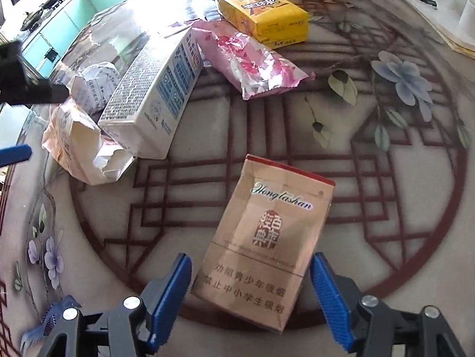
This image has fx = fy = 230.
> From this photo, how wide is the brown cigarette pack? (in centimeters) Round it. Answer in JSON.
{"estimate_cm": 5}
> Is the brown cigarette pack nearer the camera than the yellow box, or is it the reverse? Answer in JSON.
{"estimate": "brown cigarette pack"}
